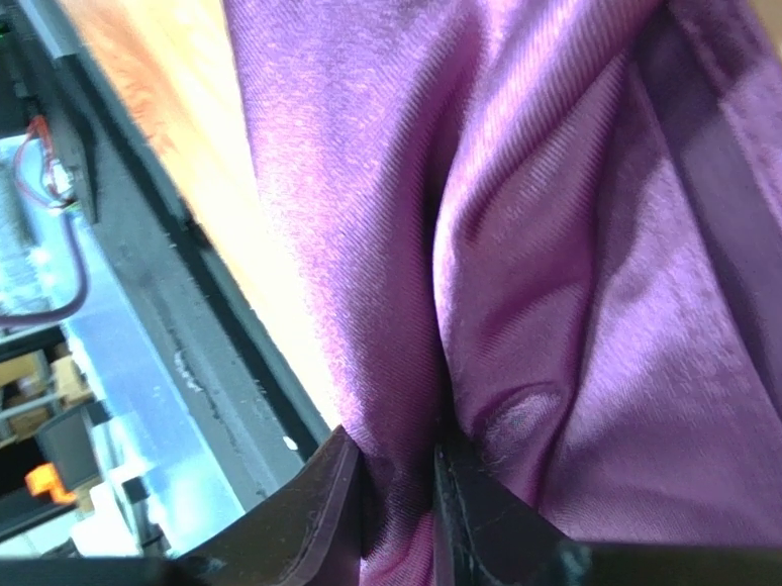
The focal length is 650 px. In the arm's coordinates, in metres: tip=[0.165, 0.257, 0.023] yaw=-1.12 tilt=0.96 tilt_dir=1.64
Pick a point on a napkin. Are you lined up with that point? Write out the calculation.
Napkin: at (548, 228)
Going straight down, the gripper lands at: (446, 411)
Gap right in the image ≈ 0.032 m
Gap up in the image ≈ 0.058 m
Image right, in the arm's axes = (cos(yaw), sin(yaw)) = (cos(-1.12), sin(-1.12)) = (0.436, -0.900)
Image up, in the arm's axes = (-sin(yaw), cos(yaw)) = (0.900, 0.436)
Move = gap right × image right + gap up × image up = 0.032 × (0.436, -0.900) + 0.058 × (0.900, 0.436) = (0.066, -0.004) m
Target = tip + move = (0.165, 0.257) + (0.066, -0.004) = (0.231, 0.253) m
Distance to move = √(0.066² + (-0.004)²) = 0.066 m
Lined up (within 0.02 m)? 0.066 ≥ 0.02, so no
